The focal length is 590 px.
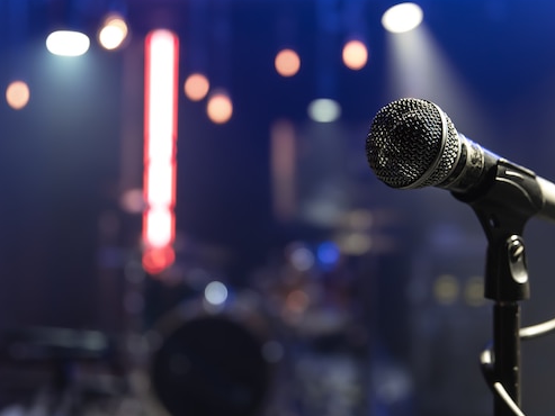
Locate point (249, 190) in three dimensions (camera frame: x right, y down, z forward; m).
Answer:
(-0.15, -0.09, 3.13)

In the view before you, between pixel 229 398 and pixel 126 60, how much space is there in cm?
172

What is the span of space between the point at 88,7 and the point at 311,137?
1.22 metres

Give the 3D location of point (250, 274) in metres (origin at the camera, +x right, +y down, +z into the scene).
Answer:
(-0.14, 0.35, 3.12)

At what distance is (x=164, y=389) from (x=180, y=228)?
2.59 ft

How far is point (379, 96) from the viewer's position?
107 inches

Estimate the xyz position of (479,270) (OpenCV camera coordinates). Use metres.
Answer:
(0.95, 0.29, 2.73)

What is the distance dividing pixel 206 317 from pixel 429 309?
1.08m

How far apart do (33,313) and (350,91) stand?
192 centimetres

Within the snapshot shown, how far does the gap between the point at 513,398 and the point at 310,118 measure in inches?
81.7

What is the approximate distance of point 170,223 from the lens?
300 centimetres

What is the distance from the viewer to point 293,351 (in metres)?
2.94

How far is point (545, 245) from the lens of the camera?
258 cm

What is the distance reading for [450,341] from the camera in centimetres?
276

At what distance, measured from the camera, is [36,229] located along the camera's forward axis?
300cm

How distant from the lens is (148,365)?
111 inches

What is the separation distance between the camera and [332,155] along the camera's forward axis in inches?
116

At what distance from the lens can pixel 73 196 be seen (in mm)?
3046
